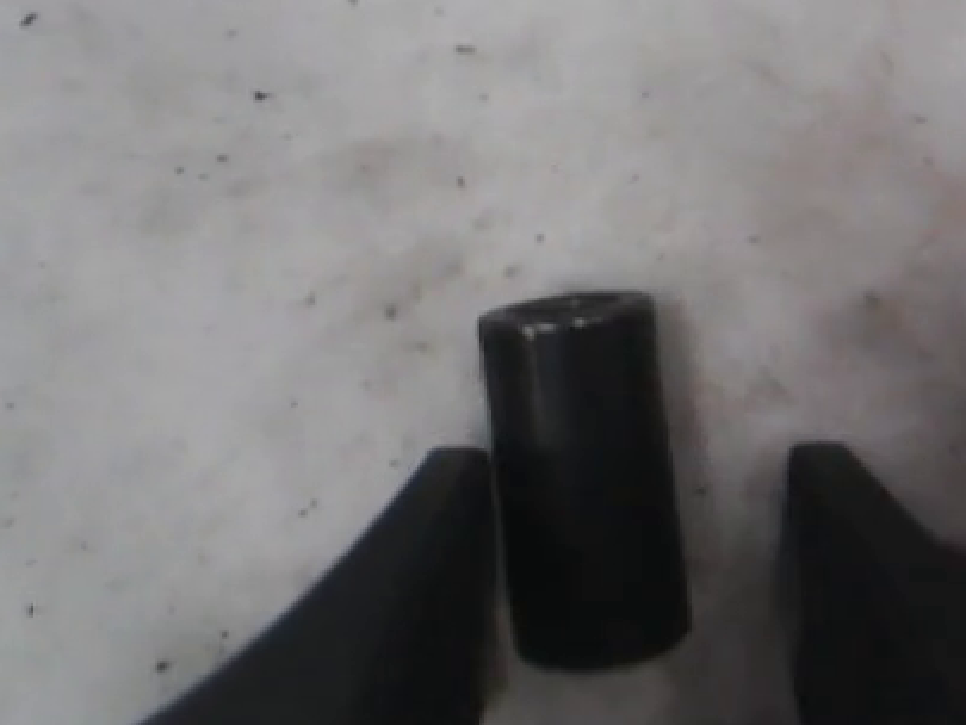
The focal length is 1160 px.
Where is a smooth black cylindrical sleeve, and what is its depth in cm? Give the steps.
Position in the image: (571, 363)
Edge pixels: (499, 492), (672, 471)
Span in pixels = √((672 - 499)² + (492 - 471)²) = 174 px
Actual span ≈ 1.7 cm
Distance from the camera = focal length · actual span / span in pixels = 1160 · 1.7 / 174 = 11.3 cm
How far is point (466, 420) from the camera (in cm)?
12.7
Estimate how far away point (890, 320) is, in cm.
12.0
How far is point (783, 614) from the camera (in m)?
0.123
